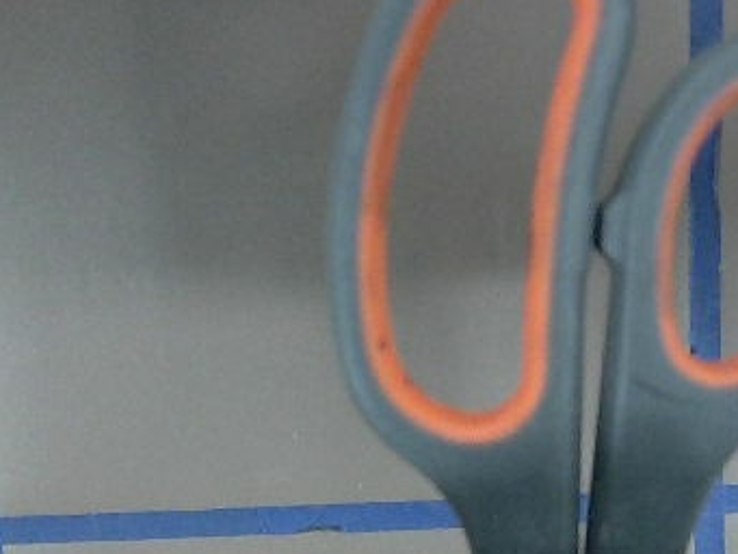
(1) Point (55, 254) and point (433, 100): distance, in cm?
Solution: Roughly 12.2 centimetres.
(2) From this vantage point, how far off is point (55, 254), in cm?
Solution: Roughly 31.7 centimetres.
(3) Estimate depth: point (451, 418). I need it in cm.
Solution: Roughly 12.9 centimetres.
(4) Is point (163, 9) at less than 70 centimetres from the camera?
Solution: Yes.
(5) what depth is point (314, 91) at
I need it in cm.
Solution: Roughly 30.1 centimetres.
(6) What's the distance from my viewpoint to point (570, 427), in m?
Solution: Roughly 0.125 metres.
